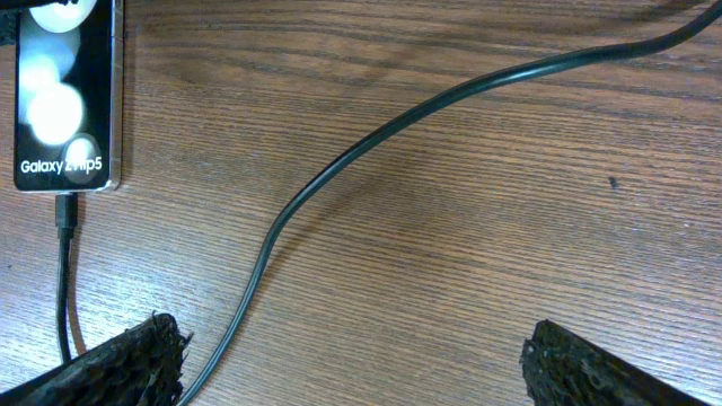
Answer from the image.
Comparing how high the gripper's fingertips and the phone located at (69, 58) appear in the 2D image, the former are lower.
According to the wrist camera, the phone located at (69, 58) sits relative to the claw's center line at 60 mm up.
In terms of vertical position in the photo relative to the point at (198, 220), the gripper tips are further down.
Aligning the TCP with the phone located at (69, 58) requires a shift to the left.
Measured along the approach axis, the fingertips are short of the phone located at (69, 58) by 142 mm.
